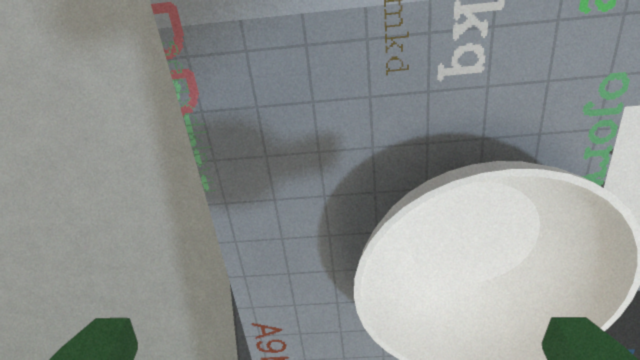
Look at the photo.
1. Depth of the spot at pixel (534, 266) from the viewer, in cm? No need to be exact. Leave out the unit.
23
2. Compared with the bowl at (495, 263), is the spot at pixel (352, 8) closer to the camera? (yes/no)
yes
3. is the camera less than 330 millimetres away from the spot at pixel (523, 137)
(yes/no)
yes
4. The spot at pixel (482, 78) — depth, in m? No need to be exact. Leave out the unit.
0.19
